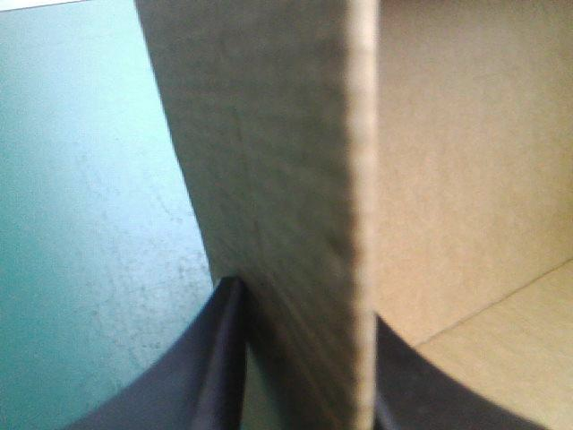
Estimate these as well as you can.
Depth to the spot at pixel [98, 340], please. Measure in centimetres. Approximately 33 centimeters.
I need to know which is nearer the camera, the spot at pixel [49, 153] or the spot at pixel [343, 338]. The spot at pixel [343, 338].
Report the depth difference of the spot at pixel [88, 299] with respect to the spot at pixel [225, 365]. Measure in centimetres. Approximately 26 centimeters.
At what distance from the camera does the spot at pixel [198, 324] appear, in centimetres? Approximately 9 centimeters.
For this image, determine the depth of the spot at pixel [34, 345]. Measure in centimetres. Approximately 32 centimeters.
